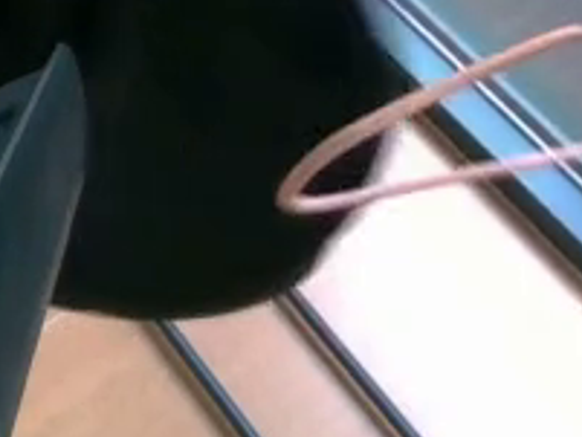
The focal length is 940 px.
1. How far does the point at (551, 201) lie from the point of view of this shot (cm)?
130.6 centimetres
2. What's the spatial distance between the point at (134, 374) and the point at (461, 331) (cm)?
42.4 centimetres
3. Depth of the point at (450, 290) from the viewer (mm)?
1264 millimetres
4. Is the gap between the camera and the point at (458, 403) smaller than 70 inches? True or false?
True
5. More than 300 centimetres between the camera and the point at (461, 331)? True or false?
False
